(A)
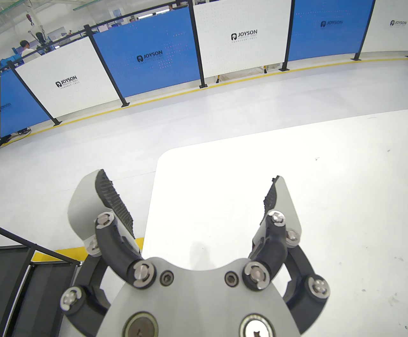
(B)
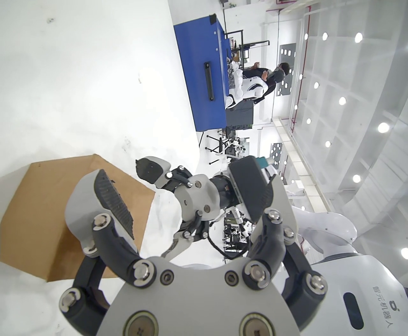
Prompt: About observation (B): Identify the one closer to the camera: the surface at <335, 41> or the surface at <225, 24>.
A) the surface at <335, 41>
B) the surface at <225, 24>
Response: A) the surface at <335, 41>

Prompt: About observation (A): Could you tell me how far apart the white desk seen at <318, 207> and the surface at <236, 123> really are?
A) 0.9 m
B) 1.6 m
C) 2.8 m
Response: B) 1.6 m

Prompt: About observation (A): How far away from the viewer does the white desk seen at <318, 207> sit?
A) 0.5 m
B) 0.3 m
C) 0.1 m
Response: B) 0.3 m

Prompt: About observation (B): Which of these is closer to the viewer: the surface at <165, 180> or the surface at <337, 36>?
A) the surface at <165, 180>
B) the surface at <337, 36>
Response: A) the surface at <165, 180>

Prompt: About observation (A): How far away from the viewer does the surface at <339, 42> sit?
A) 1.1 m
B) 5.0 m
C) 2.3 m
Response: C) 2.3 m

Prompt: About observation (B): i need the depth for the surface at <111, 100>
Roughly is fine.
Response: 0.2 m

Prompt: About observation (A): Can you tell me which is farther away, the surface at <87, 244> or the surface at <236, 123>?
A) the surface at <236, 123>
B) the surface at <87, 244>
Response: A) the surface at <236, 123>

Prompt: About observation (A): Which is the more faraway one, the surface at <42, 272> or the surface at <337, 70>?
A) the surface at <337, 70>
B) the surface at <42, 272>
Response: A) the surface at <337, 70>

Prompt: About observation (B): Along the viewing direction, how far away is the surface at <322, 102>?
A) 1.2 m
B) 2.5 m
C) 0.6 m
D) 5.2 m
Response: D) 5.2 m

